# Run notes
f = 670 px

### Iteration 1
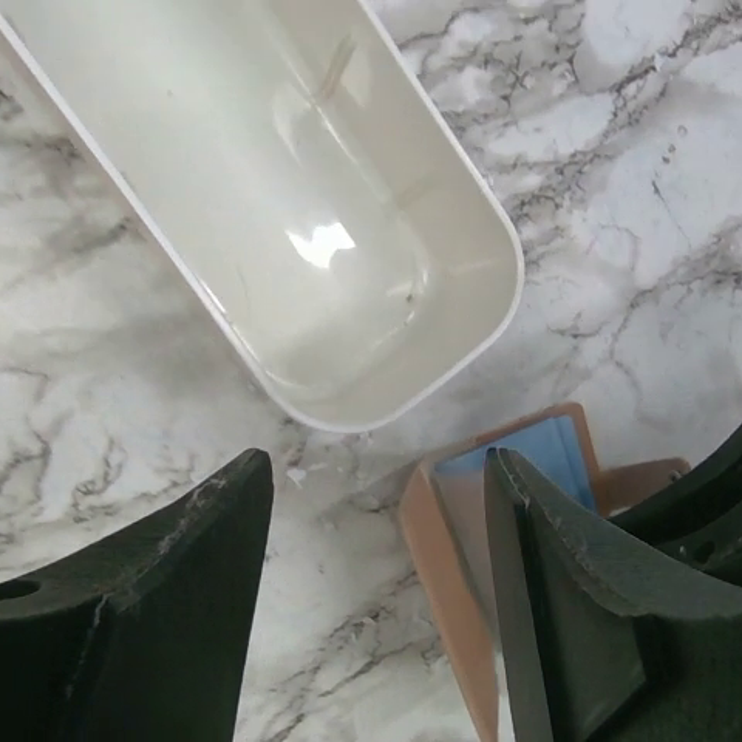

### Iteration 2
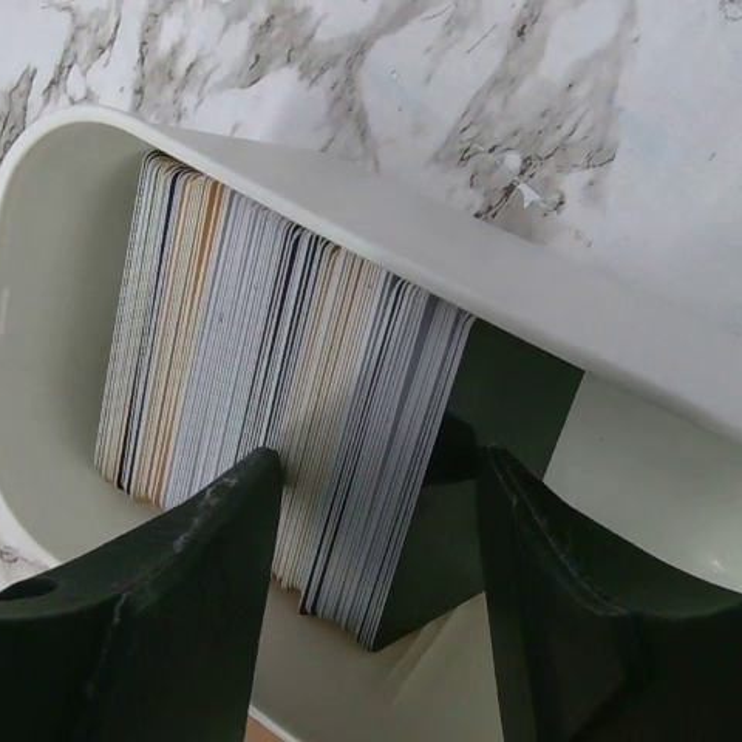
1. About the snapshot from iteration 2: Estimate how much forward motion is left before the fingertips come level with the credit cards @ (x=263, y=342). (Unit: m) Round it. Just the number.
0.02
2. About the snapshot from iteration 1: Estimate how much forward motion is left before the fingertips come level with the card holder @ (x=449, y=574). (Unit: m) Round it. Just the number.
0.05
